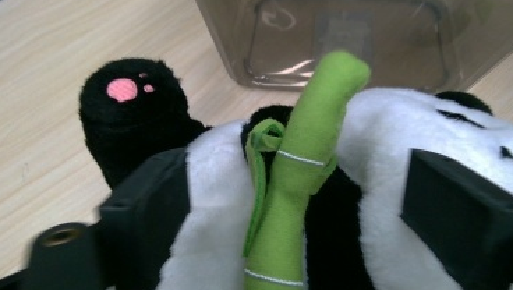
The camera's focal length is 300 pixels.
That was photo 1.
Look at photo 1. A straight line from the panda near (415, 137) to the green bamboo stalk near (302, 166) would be 4cm long.
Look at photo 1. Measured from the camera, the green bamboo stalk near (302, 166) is 10cm away.
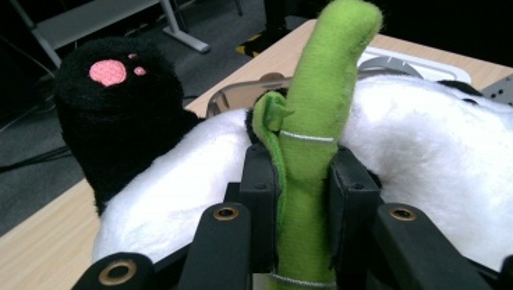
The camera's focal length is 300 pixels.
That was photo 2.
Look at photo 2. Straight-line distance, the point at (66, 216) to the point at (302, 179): 46cm.
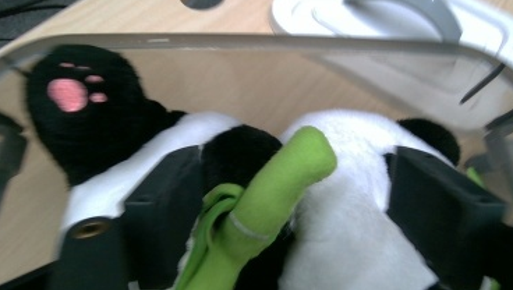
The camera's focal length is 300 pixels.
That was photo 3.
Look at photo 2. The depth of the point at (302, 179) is 9cm.
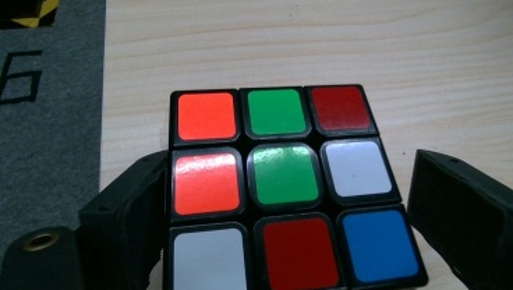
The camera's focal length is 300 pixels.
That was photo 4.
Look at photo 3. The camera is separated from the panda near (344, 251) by 10cm.
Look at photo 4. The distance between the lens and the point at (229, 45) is 17cm.
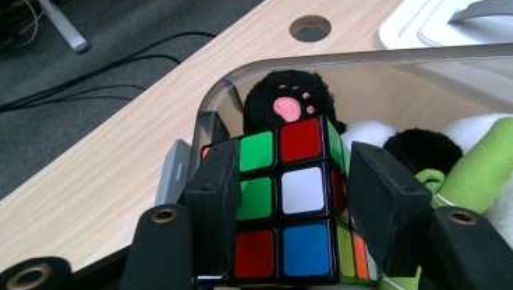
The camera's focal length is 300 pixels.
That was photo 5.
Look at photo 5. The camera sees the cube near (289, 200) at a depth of 10cm.
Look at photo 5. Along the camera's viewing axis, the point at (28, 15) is 166cm out.
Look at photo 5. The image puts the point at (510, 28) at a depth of 30cm.
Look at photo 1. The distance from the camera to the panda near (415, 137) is 10cm.
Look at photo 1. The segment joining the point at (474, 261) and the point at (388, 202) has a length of 3cm.
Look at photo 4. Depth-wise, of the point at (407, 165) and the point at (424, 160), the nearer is the point at (424, 160).
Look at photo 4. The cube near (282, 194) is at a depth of 7cm.
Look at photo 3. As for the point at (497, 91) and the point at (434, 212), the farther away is the point at (497, 91).
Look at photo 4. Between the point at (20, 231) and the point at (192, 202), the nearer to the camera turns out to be the point at (192, 202).
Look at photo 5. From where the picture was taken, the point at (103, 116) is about 121cm away.
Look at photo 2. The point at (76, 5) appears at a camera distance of 190cm.
